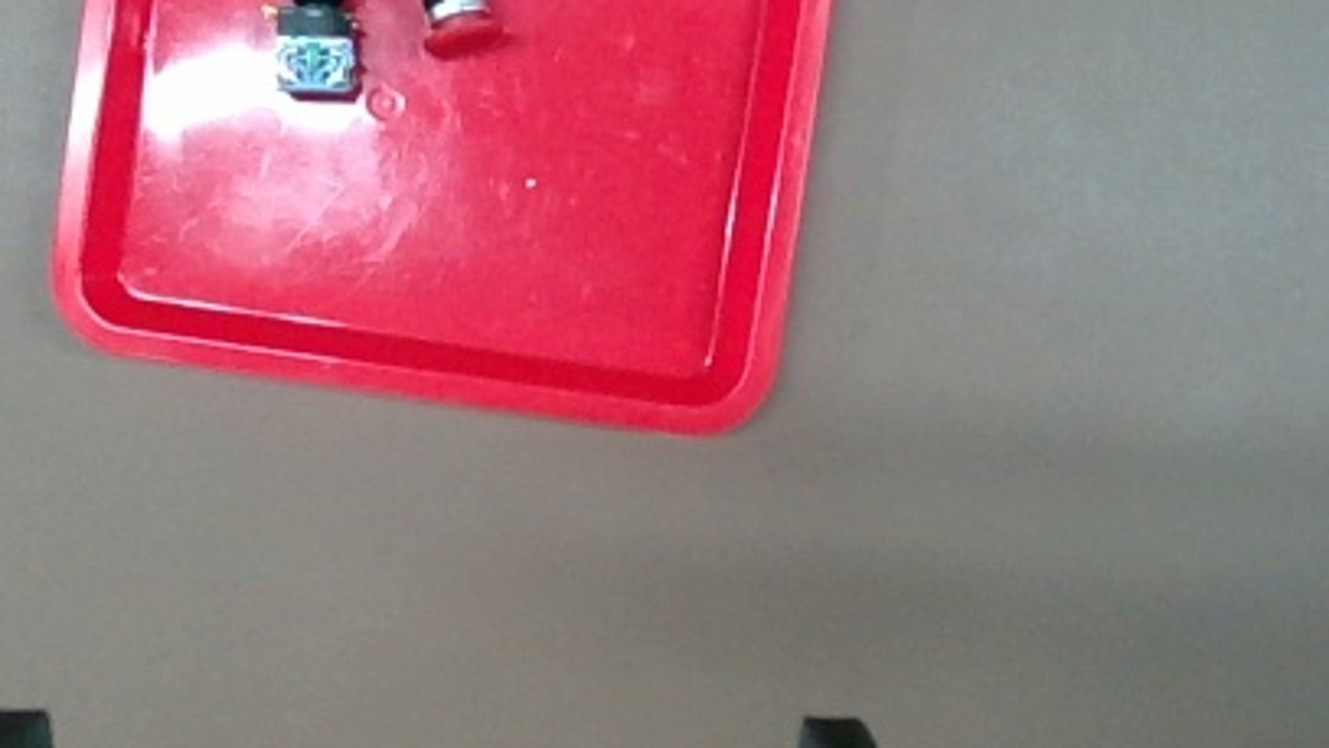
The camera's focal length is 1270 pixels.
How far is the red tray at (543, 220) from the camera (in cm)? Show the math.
Real span ≈ 32.9 cm
Opposite edges: (82, 51), (803, 156)
Apparent span = √((803 − 82)² + (156 − 51)²) = 729 px
Distance = focal length × real span / apparent span = 1270 × 32.9 / 729 = 57.3 cm
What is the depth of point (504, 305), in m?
0.60
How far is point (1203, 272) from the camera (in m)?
0.62
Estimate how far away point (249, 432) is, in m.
0.60
